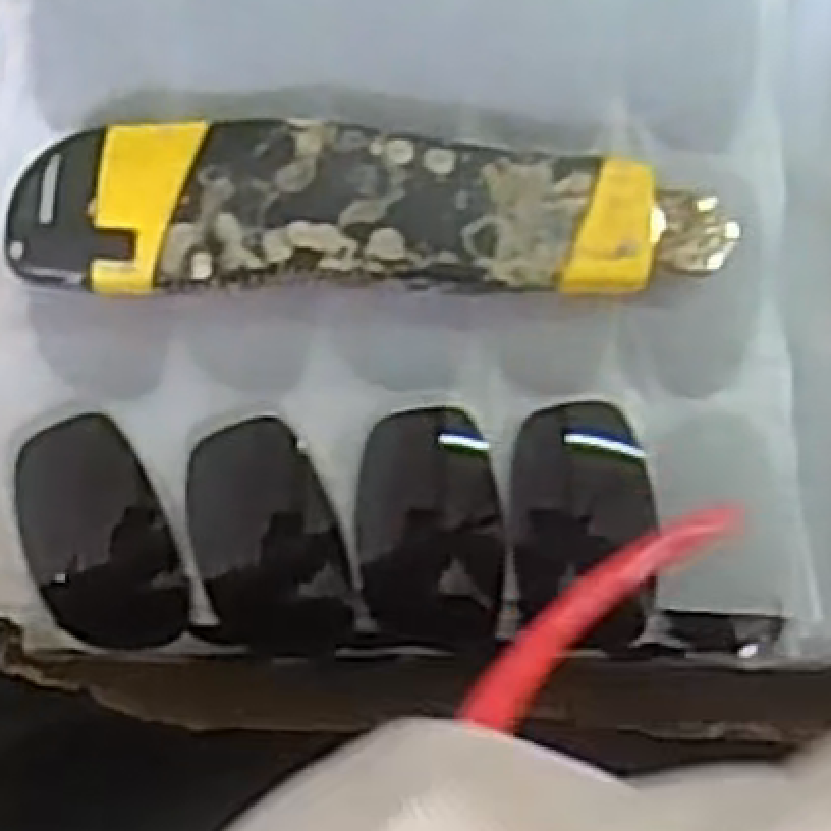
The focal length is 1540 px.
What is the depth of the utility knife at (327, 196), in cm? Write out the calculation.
Opposite edges: (4, 214), (735, 218)
Actual size across the line of sight ≈ 16.5 cm
Apparent size = √((735 - 4)² + (218 - 214)²) = 731 px
Depth = focal length · actual size / apparent size = 1540 · 16.5 / 731 = 34.8 cm
